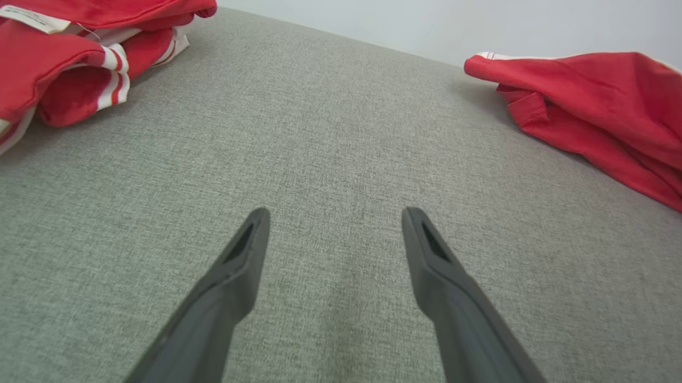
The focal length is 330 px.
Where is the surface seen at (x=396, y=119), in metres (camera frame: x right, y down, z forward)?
(0.042, -0.054, 0.255)

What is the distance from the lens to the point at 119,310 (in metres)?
0.13

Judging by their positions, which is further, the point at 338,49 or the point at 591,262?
the point at 338,49

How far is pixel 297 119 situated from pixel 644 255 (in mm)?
242

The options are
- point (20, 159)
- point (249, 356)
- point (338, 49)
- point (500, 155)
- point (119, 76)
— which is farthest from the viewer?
point (338, 49)

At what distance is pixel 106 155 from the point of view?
0.17m

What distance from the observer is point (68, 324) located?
0.393 ft

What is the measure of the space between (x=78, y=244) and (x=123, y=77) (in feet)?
0.36

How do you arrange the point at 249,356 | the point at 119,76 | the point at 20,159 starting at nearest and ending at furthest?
1. the point at 249,356
2. the point at 20,159
3. the point at 119,76

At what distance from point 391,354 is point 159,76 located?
237 millimetres

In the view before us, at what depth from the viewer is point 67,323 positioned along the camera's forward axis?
12.0 centimetres

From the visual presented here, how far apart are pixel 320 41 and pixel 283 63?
0.09 meters

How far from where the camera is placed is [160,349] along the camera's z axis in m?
0.06

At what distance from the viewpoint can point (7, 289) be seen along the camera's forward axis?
0.12m

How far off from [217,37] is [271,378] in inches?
11.70

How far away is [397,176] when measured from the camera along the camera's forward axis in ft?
0.68

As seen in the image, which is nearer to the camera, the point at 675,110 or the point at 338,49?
the point at 675,110

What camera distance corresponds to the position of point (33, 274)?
0.13 metres

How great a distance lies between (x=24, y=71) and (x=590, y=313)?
0.30 meters

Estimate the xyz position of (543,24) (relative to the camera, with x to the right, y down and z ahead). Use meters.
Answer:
(0.331, -0.274, 0.552)

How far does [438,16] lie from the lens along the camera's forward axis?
55.7cm

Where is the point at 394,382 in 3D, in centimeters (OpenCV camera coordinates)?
(2.2, 7.8, 13.0)

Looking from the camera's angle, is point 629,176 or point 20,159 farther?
point 629,176
